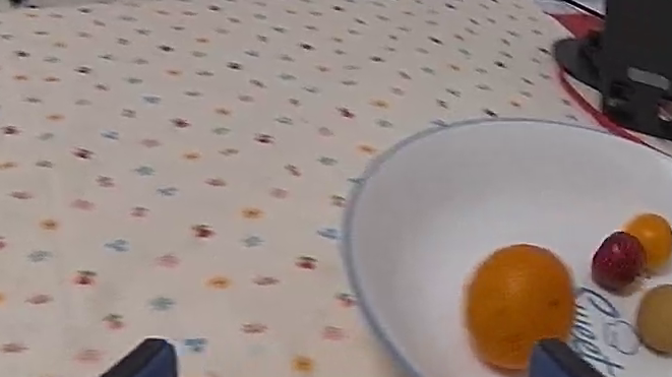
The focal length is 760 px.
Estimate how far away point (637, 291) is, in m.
0.31
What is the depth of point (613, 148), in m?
0.35
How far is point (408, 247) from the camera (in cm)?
29.4
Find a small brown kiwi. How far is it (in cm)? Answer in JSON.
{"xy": [666, 321], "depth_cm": 27.4}
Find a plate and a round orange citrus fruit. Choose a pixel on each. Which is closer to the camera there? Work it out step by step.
Plate: at (456, 193), depth ≈ 32.4 cm
Round orange citrus fruit: at (518, 294), depth ≈ 25.3 cm
Comparison: 25.3 < 32.4
Closer: round orange citrus fruit
